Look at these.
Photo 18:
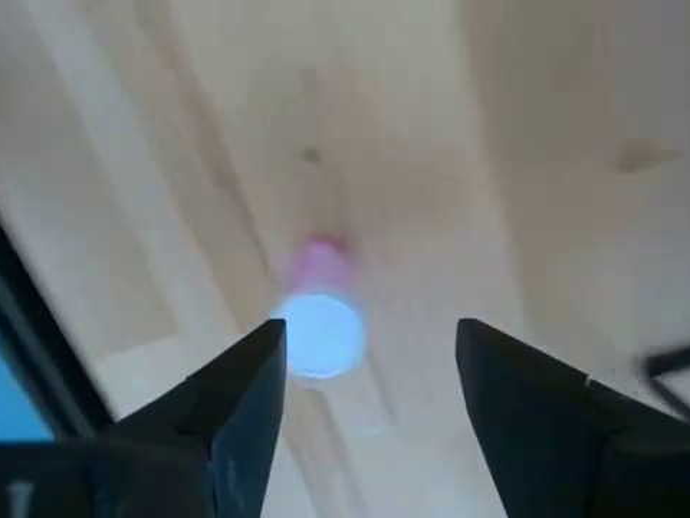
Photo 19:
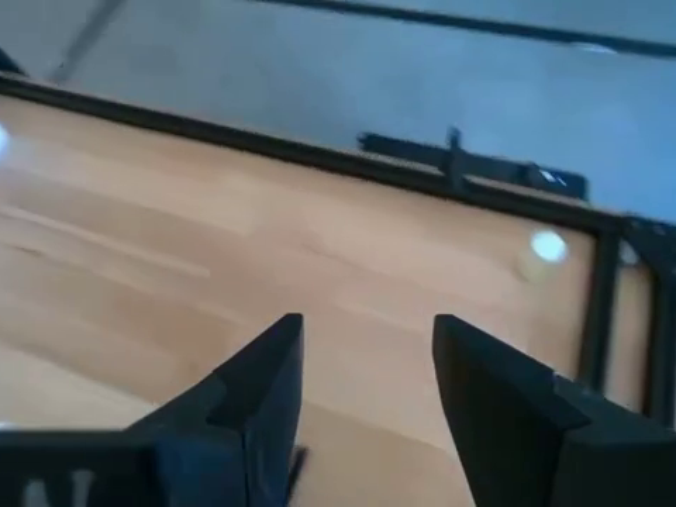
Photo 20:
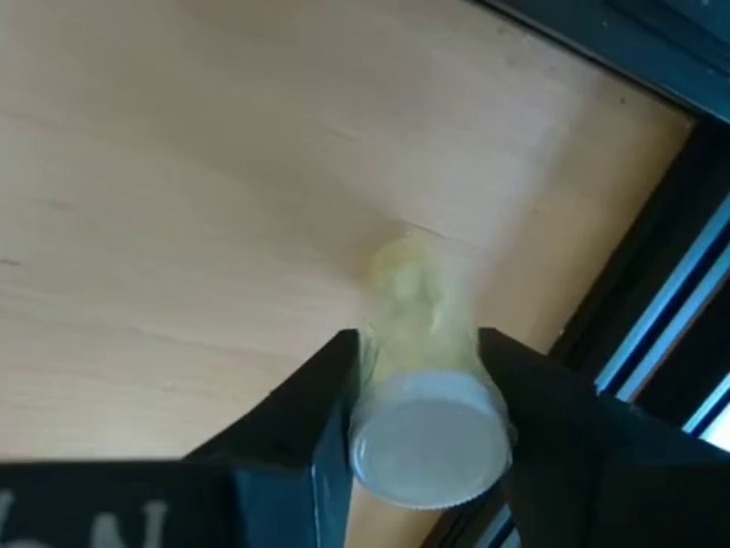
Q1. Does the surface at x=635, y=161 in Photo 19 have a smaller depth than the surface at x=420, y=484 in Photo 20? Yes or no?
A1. no

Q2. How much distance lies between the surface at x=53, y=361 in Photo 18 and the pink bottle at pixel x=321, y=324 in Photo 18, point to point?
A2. 140 mm

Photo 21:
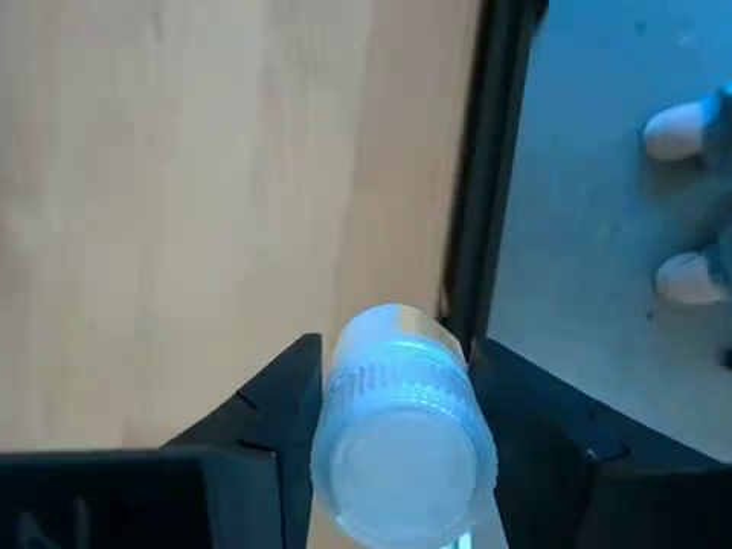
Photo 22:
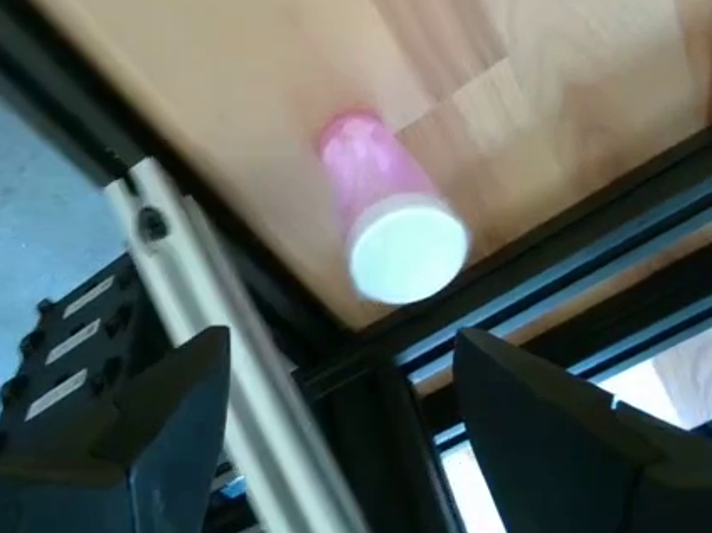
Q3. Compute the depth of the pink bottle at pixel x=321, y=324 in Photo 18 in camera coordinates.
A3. 132 mm

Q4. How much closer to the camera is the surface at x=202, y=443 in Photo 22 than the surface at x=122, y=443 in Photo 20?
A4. 65 mm

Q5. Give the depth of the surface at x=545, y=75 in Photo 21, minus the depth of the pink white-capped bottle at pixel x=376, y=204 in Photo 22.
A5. 929 mm

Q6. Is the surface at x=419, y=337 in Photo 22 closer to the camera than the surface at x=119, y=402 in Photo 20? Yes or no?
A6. no

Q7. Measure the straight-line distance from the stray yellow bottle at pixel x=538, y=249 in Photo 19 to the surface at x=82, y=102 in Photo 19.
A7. 589 mm

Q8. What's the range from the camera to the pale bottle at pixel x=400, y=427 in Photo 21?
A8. 78 mm

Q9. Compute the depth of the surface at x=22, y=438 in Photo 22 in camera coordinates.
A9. 278 mm

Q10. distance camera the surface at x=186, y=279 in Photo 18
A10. 190 mm

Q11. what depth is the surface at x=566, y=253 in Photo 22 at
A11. 192 mm

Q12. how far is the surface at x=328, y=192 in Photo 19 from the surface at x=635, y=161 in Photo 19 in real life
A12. 1353 mm

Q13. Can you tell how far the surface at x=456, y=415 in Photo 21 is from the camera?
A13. 78 mm

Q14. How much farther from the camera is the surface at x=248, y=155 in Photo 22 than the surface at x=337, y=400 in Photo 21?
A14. 87 mm

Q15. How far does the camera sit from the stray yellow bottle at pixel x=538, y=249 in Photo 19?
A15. 452 mm

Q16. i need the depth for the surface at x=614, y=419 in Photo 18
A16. 61 mm

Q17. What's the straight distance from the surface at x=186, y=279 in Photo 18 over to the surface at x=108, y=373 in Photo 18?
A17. 60 mm

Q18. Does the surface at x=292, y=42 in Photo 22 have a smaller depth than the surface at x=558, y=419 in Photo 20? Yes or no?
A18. no

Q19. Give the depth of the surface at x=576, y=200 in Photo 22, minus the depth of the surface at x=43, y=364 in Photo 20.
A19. 74 mm

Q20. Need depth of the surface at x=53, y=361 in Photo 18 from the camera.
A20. 199 mm

